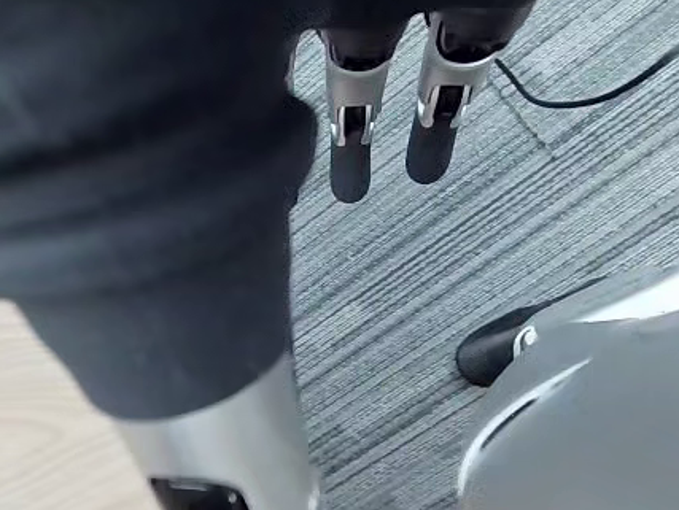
Checking: how far is the spot at pixel (369,91) from the spot at pixel (350,275)?
1) 44.1 centimetres 2) 108.1 centimetres 3) 69.0 centimetres
1)
Camera-to-spot at pixel (512,119) range?
1) 59.2 centimetres 2) 33.1 centimetres
1)
What's the as-the-crow-flies distance from the spot at pixel (282,388) to the spot at pixel (512,119)?
1) 58.6 centimetres 2) 41.6 centimetres 3) 82.4 centimetres
1)
i need the depth for the spot at pixel (630,421)
1) 20.0 centimetres 2) 12.0 centimetres
1)
Give me the direct distance from the spot at pixel (388,440) to the spot at pixel (630,421).
1) 18.6 centimetres 2) 39.3 centimetres
2)
Can you tell how much farther the camera is from the spot at pixel (350,275) than from the spot at pixel (293,194)?
1) 52.4 centimetres 2) 115.3 centimetres 3) 77.8 centimetres 4) 171.0 centimetres
1)
What depth would a depth sensor at the camera report for the spot at pixel (388,440)?
1) 55.8 centimetres 2) 33.9 centimetres
1)
Who's closer to the camera, the spot at pixel (282,388) or the spot at pixel (369,91)?
1) the spot at pixel (369,91) 2) the spot at pixel (282,388)
2)
